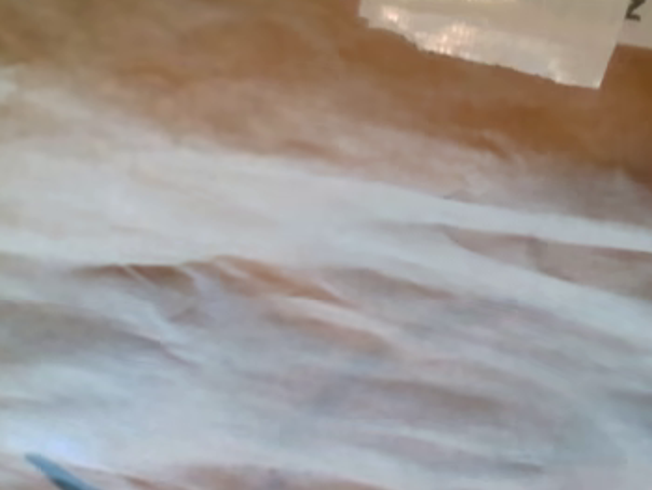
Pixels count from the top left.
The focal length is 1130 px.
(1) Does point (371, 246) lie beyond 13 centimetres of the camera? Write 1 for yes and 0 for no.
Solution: 1
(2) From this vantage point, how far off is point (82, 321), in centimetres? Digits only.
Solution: 35.7
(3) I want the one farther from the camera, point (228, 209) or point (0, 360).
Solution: point (0, 360)
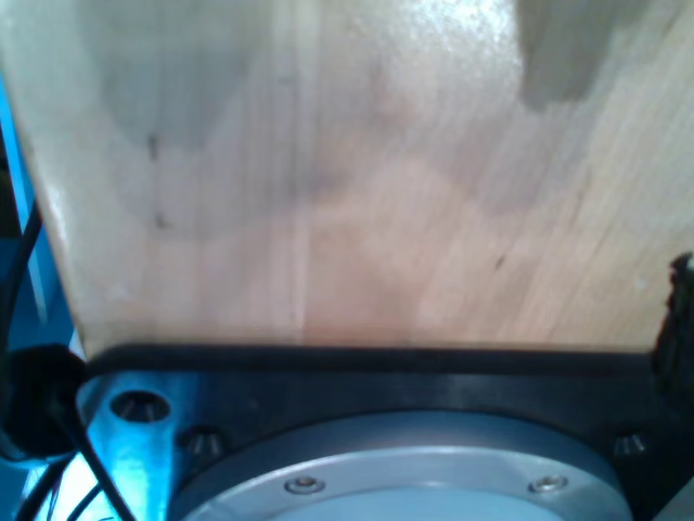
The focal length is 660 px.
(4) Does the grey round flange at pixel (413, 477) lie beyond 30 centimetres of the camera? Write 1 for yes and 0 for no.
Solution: 0
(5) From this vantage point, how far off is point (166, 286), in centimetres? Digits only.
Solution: 11.9
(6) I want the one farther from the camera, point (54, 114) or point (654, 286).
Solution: point (654, 286)
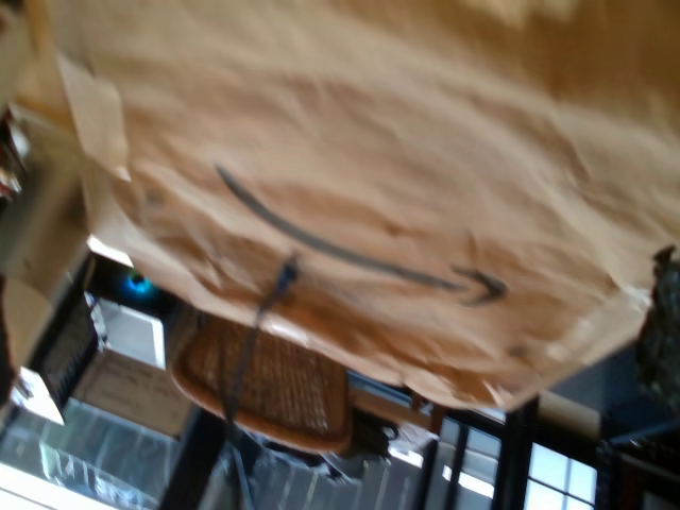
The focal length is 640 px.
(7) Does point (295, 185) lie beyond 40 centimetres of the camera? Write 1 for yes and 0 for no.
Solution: 1
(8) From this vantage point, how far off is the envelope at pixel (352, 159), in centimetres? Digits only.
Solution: 47.7
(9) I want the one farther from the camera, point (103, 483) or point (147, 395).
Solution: point (103, 483)
